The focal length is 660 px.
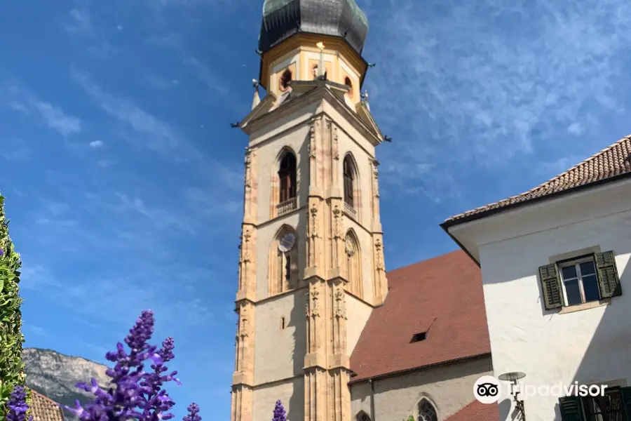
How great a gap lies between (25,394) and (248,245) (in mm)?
23900

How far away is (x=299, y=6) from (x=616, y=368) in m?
27.4

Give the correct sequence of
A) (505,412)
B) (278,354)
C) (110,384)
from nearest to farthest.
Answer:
1. (110,384)
2. (505,412)
3. (278,354)

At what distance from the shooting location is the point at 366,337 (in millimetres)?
26594

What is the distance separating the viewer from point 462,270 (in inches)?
1070

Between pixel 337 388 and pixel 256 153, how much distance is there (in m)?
12.9

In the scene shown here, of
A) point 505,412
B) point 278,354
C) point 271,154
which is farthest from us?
point 271,154

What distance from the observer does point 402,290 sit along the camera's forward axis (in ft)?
94.4

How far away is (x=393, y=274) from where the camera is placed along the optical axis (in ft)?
99.9

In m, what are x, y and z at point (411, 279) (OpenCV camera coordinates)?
(4.19, 3.03, 29.08)

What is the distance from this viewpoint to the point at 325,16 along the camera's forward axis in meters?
33.9

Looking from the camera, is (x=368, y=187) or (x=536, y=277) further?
(x=368, y=187)

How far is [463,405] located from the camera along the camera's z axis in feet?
70.3

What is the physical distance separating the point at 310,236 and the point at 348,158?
19.3 feet

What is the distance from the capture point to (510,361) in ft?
36.8

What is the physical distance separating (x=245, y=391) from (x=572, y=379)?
17.6 metres

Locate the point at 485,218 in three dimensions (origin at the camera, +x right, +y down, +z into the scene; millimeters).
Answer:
(3140, 149, 12258)

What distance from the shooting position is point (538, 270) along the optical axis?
457 inches

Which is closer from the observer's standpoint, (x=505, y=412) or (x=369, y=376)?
(x=505, y=412)

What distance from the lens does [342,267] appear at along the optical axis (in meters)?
26.7

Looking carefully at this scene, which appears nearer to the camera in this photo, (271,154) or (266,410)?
(266,410)

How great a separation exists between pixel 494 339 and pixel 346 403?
13318mm

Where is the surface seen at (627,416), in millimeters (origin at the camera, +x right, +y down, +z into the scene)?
(4523, 2986, 9633)
